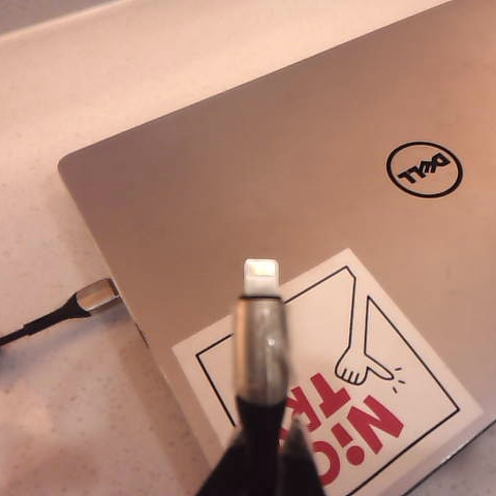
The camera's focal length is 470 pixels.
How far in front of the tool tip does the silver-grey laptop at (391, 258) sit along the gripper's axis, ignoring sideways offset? Something like 5.0 inches.
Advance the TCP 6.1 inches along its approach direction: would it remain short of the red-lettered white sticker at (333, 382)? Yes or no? no
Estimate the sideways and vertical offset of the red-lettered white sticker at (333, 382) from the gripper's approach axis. Go 0.6 inches right and 2.3 inches down.
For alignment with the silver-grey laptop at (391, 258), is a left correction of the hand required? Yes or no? no
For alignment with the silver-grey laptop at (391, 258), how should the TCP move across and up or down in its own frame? Shift 1.7 inches right and 1.2 inches down.
